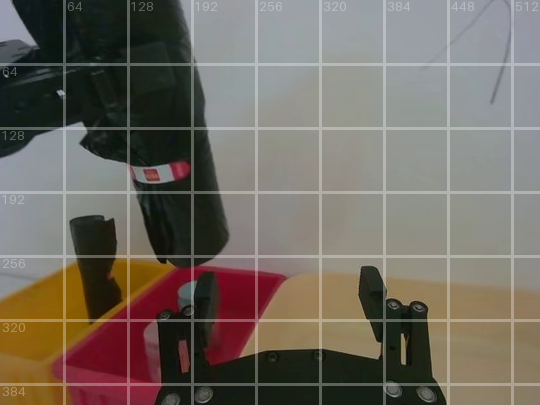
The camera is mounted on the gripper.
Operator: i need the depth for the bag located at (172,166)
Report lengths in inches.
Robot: approximately 7.1 inches
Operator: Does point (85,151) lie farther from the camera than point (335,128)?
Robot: yes
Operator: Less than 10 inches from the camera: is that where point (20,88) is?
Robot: yes
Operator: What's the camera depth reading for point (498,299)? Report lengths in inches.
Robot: approximately 15.7 inches
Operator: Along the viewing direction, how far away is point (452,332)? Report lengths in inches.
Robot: approximately 17.1 inches
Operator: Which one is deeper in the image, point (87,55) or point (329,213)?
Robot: point (329,213)
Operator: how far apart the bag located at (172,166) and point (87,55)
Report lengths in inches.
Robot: approximately 2.5 inches
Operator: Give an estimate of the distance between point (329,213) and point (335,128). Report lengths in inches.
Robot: approximately 4.5 inches
